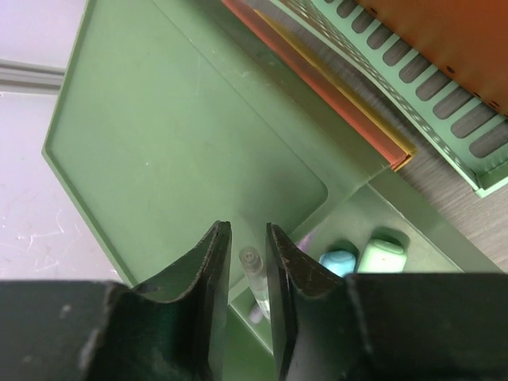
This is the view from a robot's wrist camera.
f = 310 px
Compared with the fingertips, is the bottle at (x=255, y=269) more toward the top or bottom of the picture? The bottle at (x=255, y=269) is nearer the bottom of the picture than the fingertips.
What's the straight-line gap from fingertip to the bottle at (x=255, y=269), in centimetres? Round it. Close to 2 centimetres.
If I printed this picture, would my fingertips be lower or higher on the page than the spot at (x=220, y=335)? In the picture, the fingertips appear higher than the spot at (x=220, y=335).
